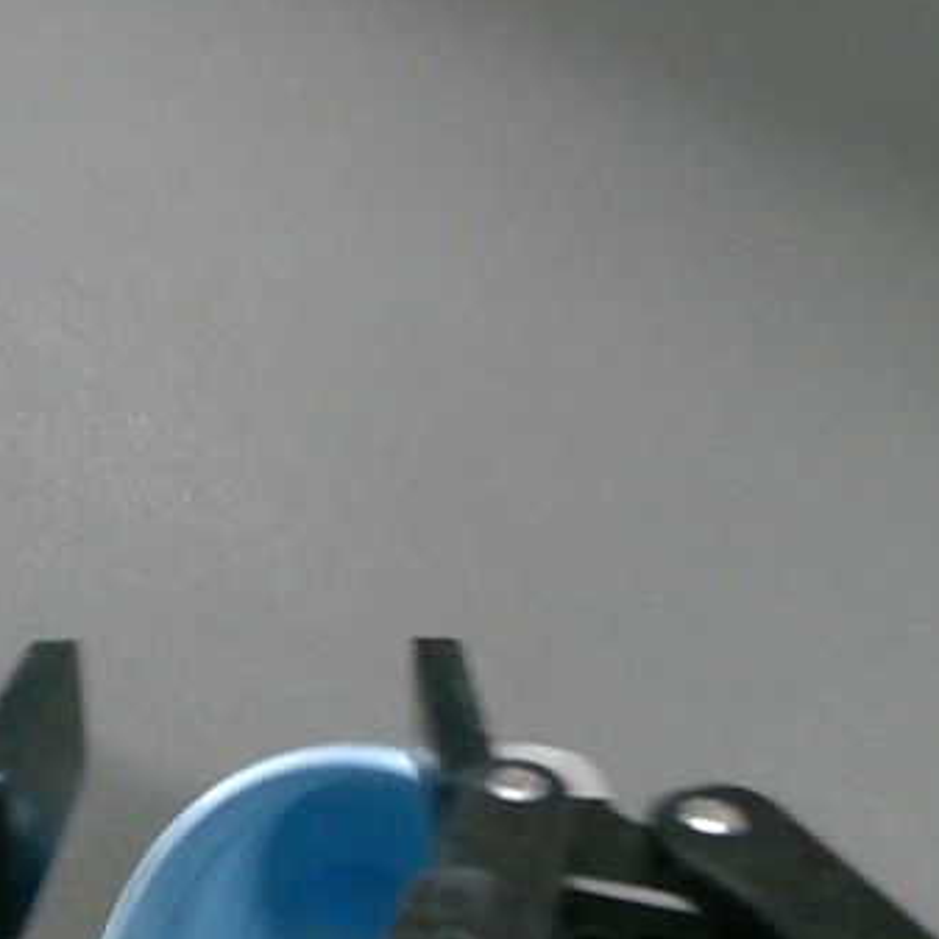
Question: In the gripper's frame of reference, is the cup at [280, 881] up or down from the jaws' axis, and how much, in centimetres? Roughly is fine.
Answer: 4 centimetres down.

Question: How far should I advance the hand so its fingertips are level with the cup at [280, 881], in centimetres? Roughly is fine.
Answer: 3 centimetres.

